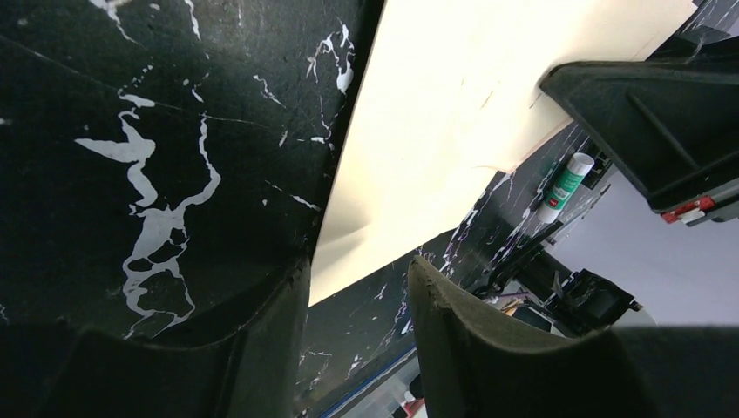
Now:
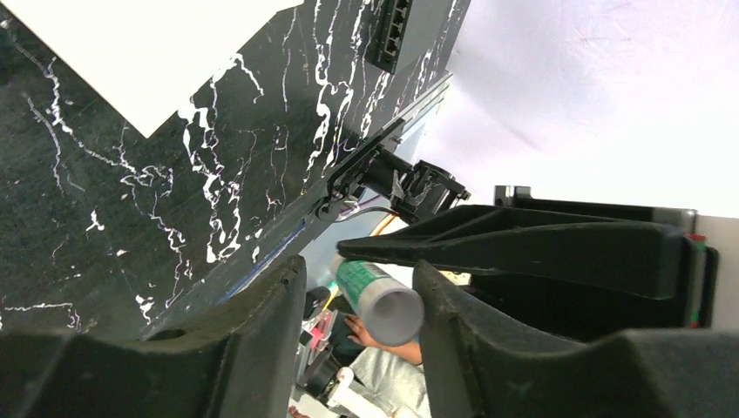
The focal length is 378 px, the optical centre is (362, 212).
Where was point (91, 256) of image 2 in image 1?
[363, 318]
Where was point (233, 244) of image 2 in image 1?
hidden
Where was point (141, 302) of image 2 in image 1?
[355, 360]
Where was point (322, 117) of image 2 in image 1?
[523, 219]
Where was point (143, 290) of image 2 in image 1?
[362, 350]
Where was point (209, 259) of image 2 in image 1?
[402, 331]
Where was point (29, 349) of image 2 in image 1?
on the gripper
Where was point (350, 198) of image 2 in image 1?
[498, 289]
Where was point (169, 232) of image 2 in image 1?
[402, 305]
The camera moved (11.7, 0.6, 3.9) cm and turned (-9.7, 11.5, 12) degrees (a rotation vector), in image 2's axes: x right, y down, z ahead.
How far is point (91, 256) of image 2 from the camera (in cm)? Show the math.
Match in image 1: (363, 318)
Lens distortion: small
With the camera's turn undone = (363, 318) rotated by (9.7, -11.5, -12) degrees = (303, 258)
Shift in x = 303 - 91 = 212 px
Pixels from centre = 303 - 362 = -59 px
Depth = (focal length * move right - pixels from centre * move ahead) / shift = (378 * 11.7 - (-59) * 3.9) / 212 = (4422.6 - (-230.1)) / 212 = 4652.7 / 212 = 21.9 cm
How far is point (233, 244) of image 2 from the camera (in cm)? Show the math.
Match in image 1: hidden, so can't triangulate
Depth: about 35.6 cm
